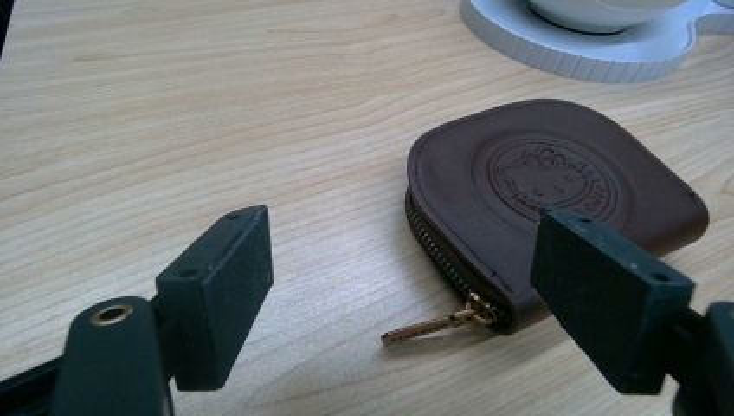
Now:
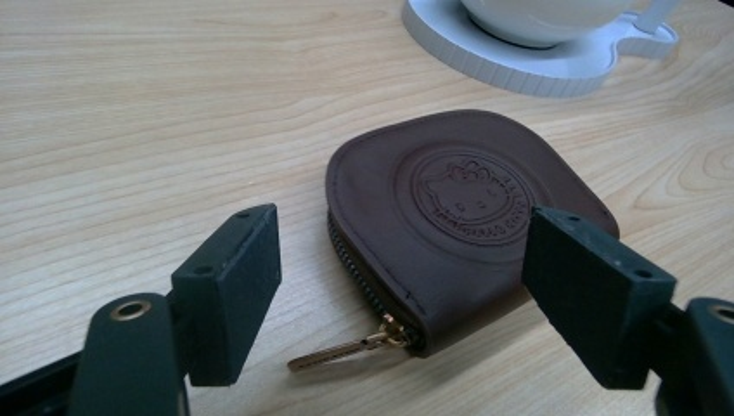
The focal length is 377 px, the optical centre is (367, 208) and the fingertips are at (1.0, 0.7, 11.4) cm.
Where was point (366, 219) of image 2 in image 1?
[448, 204]
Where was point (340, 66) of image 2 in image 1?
[405, 65]
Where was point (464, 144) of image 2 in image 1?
[538, 133]
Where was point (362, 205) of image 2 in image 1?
[443, 192]
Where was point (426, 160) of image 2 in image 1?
[501, 148]
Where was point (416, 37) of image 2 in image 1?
[476, 32]
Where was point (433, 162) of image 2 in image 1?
[508, 150]
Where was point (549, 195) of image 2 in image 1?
[629, 179]
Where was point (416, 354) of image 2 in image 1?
[500, 332]
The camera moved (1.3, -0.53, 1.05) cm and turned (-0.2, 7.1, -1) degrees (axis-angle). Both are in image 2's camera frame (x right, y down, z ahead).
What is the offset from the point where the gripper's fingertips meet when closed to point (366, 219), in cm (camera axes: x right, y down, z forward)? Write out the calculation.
In image 1: (448, 204)
Lens distortion: small
Corrected for the turn = (448, 204) rotated by (0.2, -7.1, 1) degrees = (400, 204)
Disparity in x = 400 - 366 = 34 px
Pixels from centre = 400 - 367 = 33 px
Depth = (focal length × move right - pixels from centre × move ahead) / disparity = (377 × 1.3 - 33 × 1.05) / 34 = (490.1 - 34.65) / 34 = 455.45 / 34 = 13.4 cm
Right of the camera = (x - centre x) × depth / focal length = (366 - 367) × 13.4 / 377 = 0.0 cm
Down from the camera = (y - centre y) × depth / focal length = (219 - 208) × 13.4 / 377 = 0.4 cm
Offset = (right, down, depth) - fingertips = (0.0, 0.4, 13.4) - (1.0, 0.7, 11.4) = (-1.0, -0.3, 2.0) cm
If I closed now, would that point be between the fingertips? no
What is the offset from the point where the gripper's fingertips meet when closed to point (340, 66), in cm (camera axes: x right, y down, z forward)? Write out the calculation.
In image 1: (405, 65)
Lens distortion: small
Corrected for the turn = (405, 65) rotated by (0.2, -7.1, 1) degrees = (361, 65)
Disparity in x = 361 - 340 = 21 px
Pixels from centre = 361 - 367 = -6 px
Depth = (focal length × move right - pixels from centre × move ahead) / disparity = (377 × 1.3 - (-6) × 1.05) / 21 = (490.1 - (-6.3)) / 21 = 496.4 / 21 = 23.6 cm
Right of the camera = (x - centre x) × depth / focal length = (340 - 367) × 23.6 / 377 = -1.7 cm
Down from the camera = (y - centre y) × depth / focal length = (66 - 208) × 23.6 / 377 = -8.9 cm
Offset = (right, down, depth) - fingertips = (-1.7, -8.9, 23.6) - (1.0, 0.7, 11.4) = (-2.7, -9.6, 12.2) cm
If I closed now, would that point be between the fingertips? no
